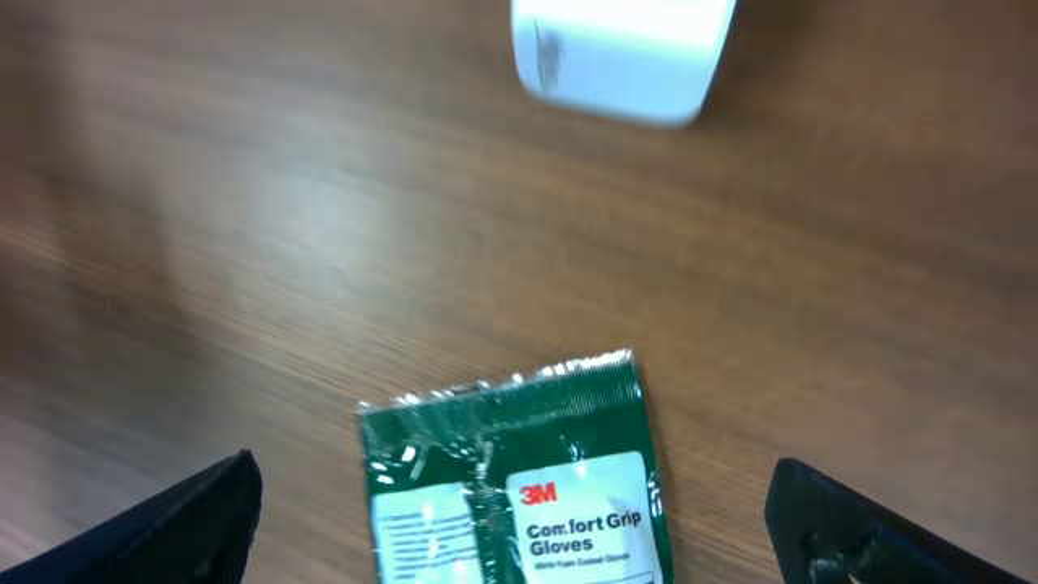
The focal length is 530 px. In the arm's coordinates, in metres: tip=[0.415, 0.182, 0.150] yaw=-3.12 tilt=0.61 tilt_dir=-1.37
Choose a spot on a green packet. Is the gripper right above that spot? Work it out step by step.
Green packet: at (510, 464)
Where the gripper would land: (555, 424)
Error right in the image ~ -0.020 m
Error up in the image ~ -0.018 m
Image right, in the arm's axes = (cos(yaw), sin(yaw)) = (cos(-3.12), sin(-3.12)) = (-1.000, -0.022)
Image up, in the arm's axes = (-sin(yaw), cos(yaw)) = (0.022, -1.000)
Move = error right * image right + error up * image up = -0.020 * (-1.000, -0.022) + (-0.018) * (0.022, -1.000) = (0.020, 0.018) m
Goal = tip + move = (0.415, 0.182) + (0.020, 0.018) = (0.435, 0.200) m
Distance to move = sqrt(0.020**2 + 0.018**2) = 0.027 m
Lined up (within 0.02 m)? 0.027 >= 0.02, so no
